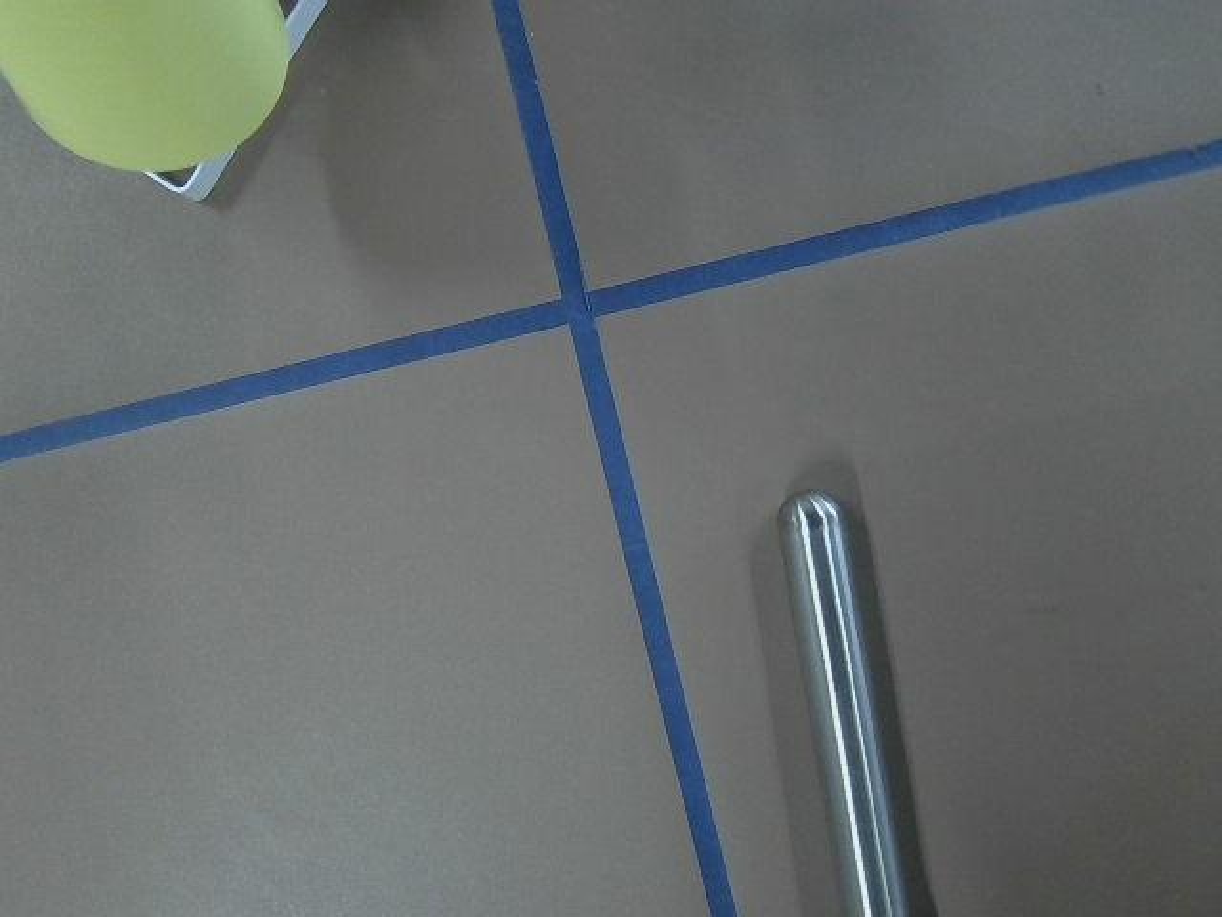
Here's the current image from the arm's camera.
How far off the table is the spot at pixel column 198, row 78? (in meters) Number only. 0.106
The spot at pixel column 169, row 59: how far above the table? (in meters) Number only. 0.116
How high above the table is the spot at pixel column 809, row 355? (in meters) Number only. 0.000
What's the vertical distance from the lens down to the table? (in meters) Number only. 0.334
